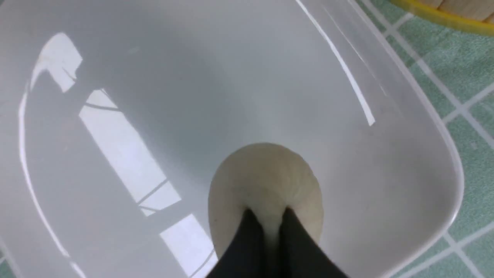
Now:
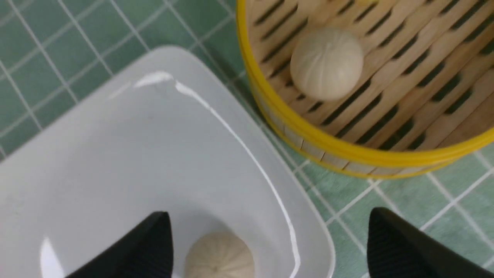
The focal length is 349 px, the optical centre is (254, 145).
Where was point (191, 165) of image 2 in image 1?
[212, 40]
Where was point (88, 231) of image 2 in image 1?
[92, 142]
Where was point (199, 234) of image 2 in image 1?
[233, 144]
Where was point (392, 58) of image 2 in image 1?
out of view
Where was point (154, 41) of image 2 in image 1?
out of view
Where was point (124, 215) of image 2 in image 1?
[131, 119]
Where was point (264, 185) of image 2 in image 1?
[332, 62]
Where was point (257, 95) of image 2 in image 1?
out of view
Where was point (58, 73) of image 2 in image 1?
out of view
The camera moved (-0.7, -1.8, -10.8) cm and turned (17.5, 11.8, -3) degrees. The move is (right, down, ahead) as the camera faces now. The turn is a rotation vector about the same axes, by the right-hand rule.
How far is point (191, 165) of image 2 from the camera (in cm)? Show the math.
Match in image 1: (212, 40)
Lens distortion: small
Without the rotation = (212, 40) rotated by (-17.5, -11.8, 3) degrees = (142, 144)
Disparity in x = 142 - 191 = -49 px
Pixels from centre = 142 - 254 = -112 px
Depth = (focal length * move right - pixels from centre * move ahead) / disparity = (349 * (-0.7) - (-112) * (-10.8)) / (-49) = (-244.3 - 1209.6) / (-49) = -1453.9 / (-49) = 29.7 cm
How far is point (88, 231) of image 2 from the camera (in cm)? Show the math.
Match in image 1: (92, 142)
Lens distortion: small
Without the rotation = (92, 142) rotated by (-17.5, -11.8, 3) degrees = (-19, 247)
Disparity in x = -19 - 88 = -107 px
Pixels from centre = -19 - 254 = -273 px
Depth = (focal length * move right - pixels from centre * move ahead) / disparity = (349 * (-0.7) - (-273) * (-10.8)) / (-107) = (-244.3 - 2948.4) / (-107) = -3192.7 / (-107) = 29.8 cm
